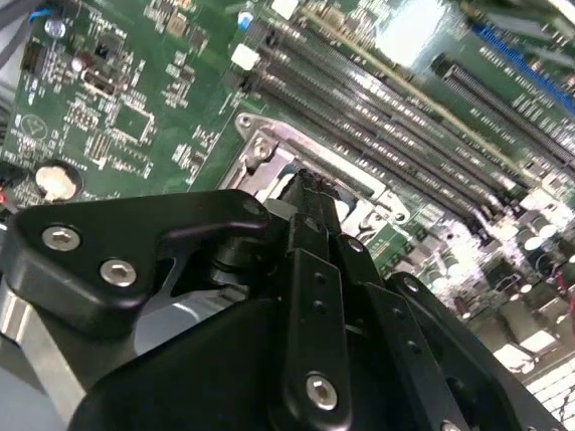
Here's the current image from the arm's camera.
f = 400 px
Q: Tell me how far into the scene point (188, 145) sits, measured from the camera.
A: 0.192 m
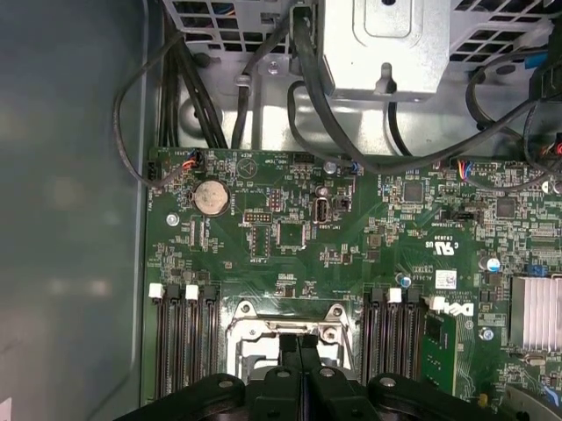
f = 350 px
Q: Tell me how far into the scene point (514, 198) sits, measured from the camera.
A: 0.213 m
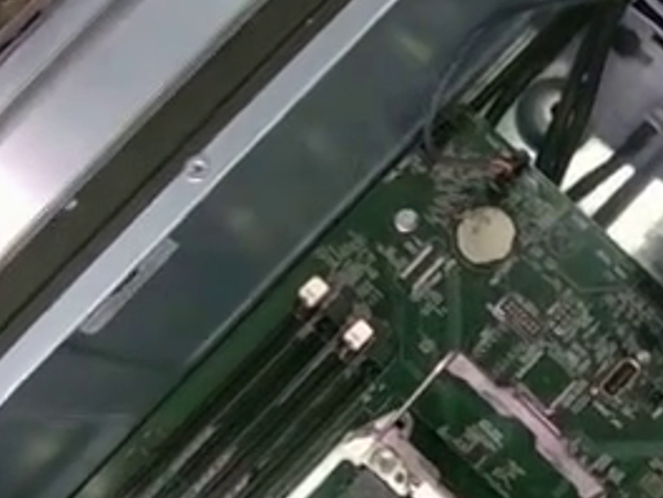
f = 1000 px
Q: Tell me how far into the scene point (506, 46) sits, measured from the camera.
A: 0.357 m
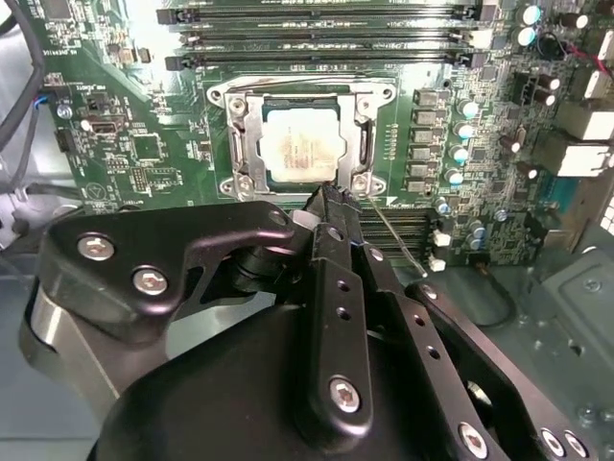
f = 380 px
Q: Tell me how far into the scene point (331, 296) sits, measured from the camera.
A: 0.086 m
